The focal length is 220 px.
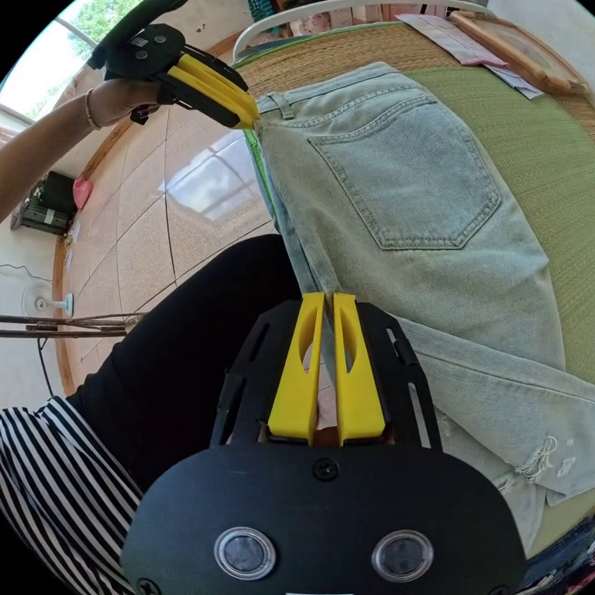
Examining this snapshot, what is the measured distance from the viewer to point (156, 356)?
20.1cm

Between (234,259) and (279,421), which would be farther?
(234,259)

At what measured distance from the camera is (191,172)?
111.9cm

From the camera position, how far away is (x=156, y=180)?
124.6 centimetres

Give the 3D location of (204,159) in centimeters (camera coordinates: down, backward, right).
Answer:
(-81.9, -110.2, -57.9)

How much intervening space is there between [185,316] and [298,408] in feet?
0.644

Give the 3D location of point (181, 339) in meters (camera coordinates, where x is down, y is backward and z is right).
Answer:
(0.043, -0.211, -0.123)

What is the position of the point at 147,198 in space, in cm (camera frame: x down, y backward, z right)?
(-67.8, -124.7, -106.6)

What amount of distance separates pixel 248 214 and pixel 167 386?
2.884 ft

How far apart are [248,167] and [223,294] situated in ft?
3.303

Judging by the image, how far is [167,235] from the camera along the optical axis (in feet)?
3.621

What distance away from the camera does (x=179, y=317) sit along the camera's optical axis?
0.716 ft

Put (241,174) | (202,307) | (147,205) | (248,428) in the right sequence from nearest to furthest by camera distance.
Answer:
(248,428)
(202,307)
(241,174)
(147,205)

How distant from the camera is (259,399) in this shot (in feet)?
0.221

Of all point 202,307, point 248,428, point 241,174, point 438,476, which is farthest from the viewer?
point 241,174

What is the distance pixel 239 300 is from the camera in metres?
0.233

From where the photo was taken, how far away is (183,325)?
216mm

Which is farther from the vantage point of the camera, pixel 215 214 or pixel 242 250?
pixel 215 214

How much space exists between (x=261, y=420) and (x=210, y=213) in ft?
3.745

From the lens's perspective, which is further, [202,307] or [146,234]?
[146,234]

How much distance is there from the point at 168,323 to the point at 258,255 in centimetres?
12.7

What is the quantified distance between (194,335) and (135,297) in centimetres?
128.8

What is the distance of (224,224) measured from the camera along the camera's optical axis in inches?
38.32
